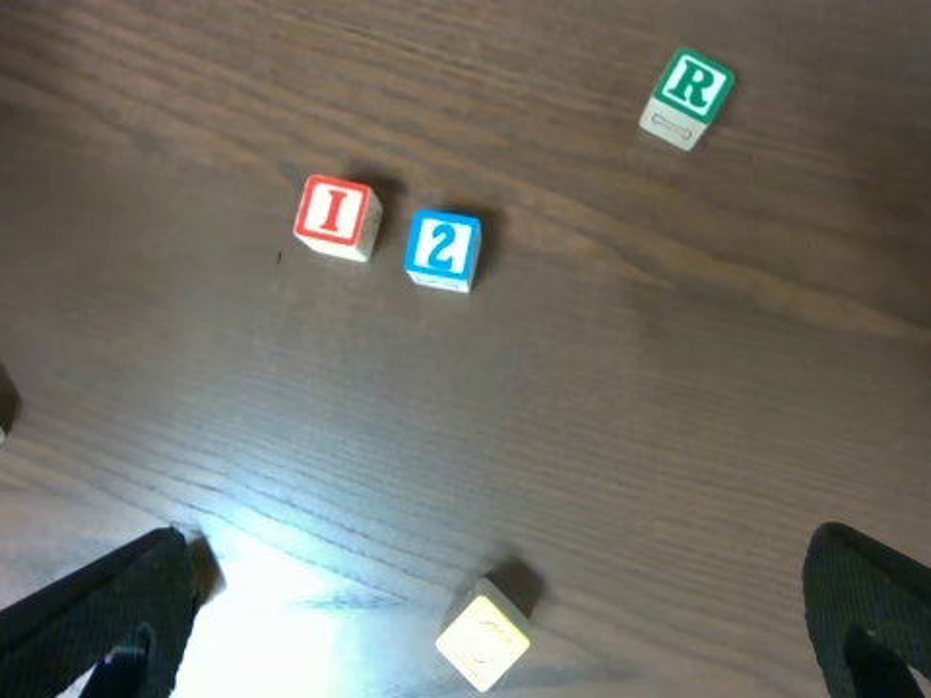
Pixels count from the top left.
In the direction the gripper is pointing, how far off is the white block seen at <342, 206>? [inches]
Something like 8.5 in.
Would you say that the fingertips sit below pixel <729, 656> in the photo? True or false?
False.
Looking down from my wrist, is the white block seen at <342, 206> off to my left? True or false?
True.
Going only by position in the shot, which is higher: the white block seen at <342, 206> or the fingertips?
The white block seen at <342, 206> is higher in the shot.
